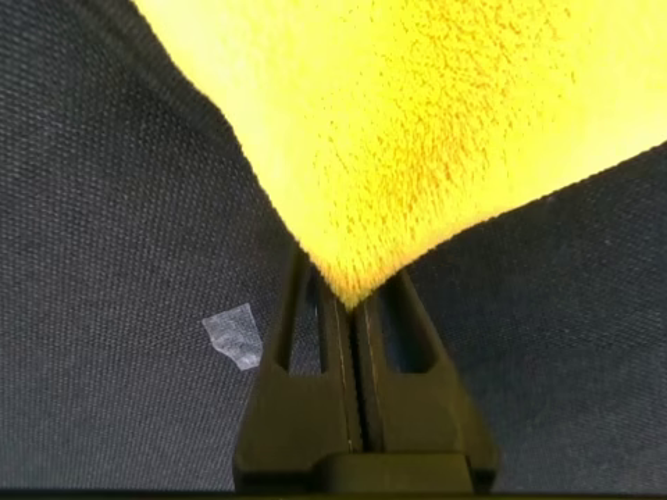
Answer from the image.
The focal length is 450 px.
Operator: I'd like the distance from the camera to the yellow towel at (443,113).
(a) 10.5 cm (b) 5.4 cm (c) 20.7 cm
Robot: a
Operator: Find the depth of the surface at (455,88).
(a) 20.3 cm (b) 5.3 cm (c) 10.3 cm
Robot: c
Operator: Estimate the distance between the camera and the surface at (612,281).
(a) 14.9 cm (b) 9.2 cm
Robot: a
